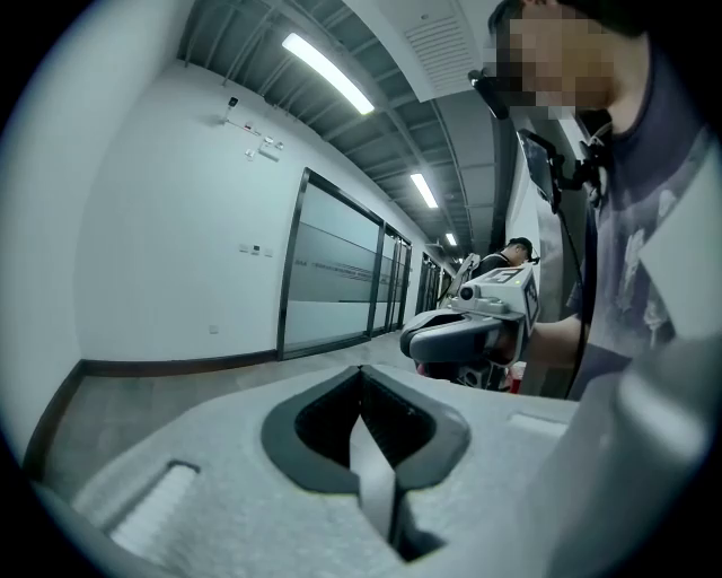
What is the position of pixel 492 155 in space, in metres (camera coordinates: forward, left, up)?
(1.590, -1.720, 1.713)

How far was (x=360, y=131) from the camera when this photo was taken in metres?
2.068

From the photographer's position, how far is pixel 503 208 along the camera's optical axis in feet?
9.639

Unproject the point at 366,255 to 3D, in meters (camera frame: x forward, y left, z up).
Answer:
(3.310, -0.072, 0.569)

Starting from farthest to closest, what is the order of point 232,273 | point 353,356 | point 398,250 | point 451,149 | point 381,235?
point 398,250, point 381,235, point 353,356, point 451,149, point 232,273

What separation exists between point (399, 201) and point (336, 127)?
235.1 cm

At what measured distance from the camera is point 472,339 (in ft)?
0.435

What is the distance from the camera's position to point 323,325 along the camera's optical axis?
260.6 cm

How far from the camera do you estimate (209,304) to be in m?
1.370

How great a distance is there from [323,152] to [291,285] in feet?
6.886

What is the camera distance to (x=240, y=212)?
154.3cm

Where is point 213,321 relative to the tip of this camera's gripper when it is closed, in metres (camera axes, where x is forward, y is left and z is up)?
(1.295, 1.540, -0.326)

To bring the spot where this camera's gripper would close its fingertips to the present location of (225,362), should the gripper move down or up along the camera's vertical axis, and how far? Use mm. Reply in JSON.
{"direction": "down", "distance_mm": 801}

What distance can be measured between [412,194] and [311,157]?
2.367 metres

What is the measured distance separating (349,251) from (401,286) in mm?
2014

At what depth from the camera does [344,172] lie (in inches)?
103.25

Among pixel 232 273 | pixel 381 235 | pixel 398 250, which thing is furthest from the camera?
pixel 398 250

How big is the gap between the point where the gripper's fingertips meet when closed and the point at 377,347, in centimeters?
326.8

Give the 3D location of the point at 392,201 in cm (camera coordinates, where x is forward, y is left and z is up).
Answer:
(380.9, -71.0, 199.5)

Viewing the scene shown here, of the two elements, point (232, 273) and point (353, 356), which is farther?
point (353, 356)

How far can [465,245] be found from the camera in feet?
16.838

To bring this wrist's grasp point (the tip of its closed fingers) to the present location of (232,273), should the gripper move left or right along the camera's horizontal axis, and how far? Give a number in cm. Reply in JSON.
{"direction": "left", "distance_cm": 138.4}

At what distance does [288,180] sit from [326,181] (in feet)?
2.098

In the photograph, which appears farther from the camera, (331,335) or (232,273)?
(331,335)

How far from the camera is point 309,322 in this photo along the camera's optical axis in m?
2.402

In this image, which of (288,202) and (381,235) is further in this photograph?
(381,235)

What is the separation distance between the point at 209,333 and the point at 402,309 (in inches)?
159.73
